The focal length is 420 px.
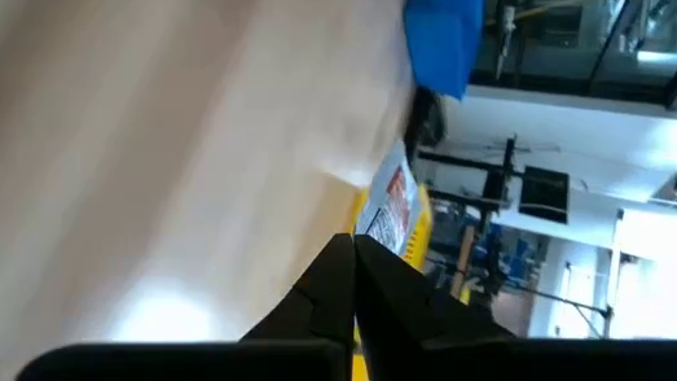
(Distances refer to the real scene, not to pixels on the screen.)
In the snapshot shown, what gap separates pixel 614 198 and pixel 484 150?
3.824 feet

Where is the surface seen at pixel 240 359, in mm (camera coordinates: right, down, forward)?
(-8, 14, 35)

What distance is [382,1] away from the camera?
342mm

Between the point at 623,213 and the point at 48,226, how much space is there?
429.7 cm

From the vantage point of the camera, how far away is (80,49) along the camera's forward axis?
115 mm

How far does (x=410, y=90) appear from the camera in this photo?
0.498m

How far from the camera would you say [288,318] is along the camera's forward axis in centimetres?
6.4

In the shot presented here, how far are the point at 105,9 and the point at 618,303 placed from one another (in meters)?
4.006

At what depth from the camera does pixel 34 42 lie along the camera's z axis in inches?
4.03

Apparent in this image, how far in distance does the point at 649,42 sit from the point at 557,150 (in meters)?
1.058

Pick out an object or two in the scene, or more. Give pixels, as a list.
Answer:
- packet [388, 207]

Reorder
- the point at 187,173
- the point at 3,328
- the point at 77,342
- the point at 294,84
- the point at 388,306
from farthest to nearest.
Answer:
1. the point at 294,84
2. the point at 187,173
3. the point at 77,342
4. the point at 3,328
5. the point at 388,306

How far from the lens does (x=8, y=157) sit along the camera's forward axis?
10.3 cm

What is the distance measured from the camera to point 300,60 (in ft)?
0.775

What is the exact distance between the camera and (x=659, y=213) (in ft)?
11.605

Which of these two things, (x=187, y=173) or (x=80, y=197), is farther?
(x=187, y=173)

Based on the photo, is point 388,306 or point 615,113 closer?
point 388,306

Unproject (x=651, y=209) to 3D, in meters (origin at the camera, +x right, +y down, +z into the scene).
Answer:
(2.583, 0.152, 3.568)
